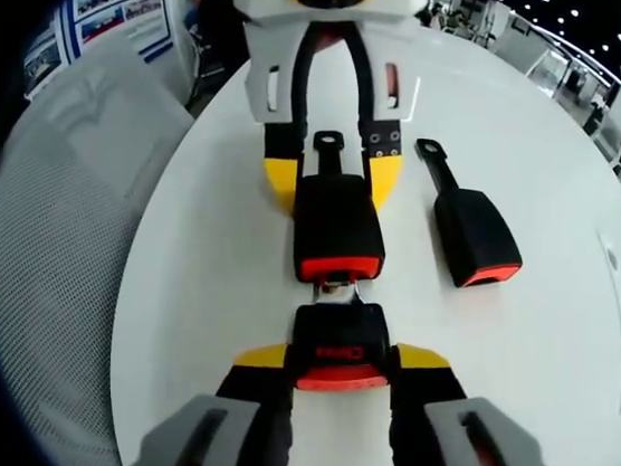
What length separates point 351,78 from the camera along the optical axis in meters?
0.30

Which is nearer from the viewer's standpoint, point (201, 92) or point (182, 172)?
point (182, 172)

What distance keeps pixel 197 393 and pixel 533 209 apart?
1.100 ft

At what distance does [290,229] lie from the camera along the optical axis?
166mm

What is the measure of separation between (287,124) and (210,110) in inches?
8.87

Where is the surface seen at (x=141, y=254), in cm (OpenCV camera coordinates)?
(-14.5, 1.6, 16.4)

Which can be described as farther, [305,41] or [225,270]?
[225,270]

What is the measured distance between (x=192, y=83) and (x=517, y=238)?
6.981ft

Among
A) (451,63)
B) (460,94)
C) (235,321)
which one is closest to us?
(235,321)

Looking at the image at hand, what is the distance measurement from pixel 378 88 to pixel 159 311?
198 mm

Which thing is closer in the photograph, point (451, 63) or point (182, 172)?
point (182, 172)

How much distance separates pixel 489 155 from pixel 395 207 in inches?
6.42

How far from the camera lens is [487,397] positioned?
0.301 ft

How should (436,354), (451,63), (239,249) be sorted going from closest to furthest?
1. (436,354)
2. (239,249)
3. (451,63)

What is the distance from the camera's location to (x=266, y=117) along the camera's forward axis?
0.12 m

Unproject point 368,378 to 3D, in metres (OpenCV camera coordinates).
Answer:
(0.026, 0.069, 0.094)

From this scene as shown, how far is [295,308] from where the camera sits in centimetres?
13.7

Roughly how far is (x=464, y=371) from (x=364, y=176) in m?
0.14

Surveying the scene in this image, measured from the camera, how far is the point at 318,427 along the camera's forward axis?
0.322 ft

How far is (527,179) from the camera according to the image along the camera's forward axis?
0.19m

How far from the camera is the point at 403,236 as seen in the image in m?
0.16

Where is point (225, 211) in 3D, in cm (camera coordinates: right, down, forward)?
(-6.8, -1.7, 17.8)

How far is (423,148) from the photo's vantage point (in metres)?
0.20
